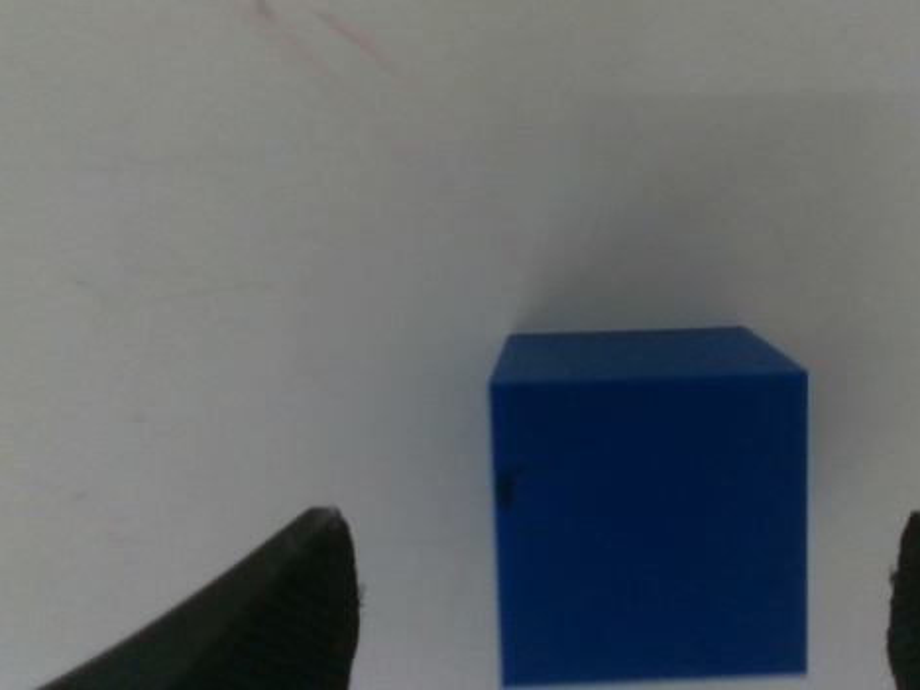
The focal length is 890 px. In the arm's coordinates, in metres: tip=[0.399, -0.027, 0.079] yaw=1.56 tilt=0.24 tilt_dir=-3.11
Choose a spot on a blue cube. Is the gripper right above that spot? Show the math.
Blue cube: at (651, 417)
Spot straight below the gripper: (624, 516)
Offset right in the image: about 0.004 m
Offset up in the image: about 0.016 m
Image right, in the arm's axes = (cos(yaw), sin(yaw)) = (cos(1.56), sin(1.56)) = (0.011, 1.000)
Image up, in the arm's axes = (-sin(yaw), cos(yaw)) = (-1.000, 0.011)
Move = offset right * image right + offset up * image up = 0.004 * (0.011, 1.000) + 0.016 * (-1.000, 0.011) = (-0.016, 0.004) m
Goal = tip + move = (0.399, -0.027) + (-0.016, 0.004) = (0.383, -0.023) m
Length of the move = sqrt((-0.016)^2 + 0.004^2) = 0.016 m
Lined up (within 0.02 m)? 0.016 < 0.02, so yes
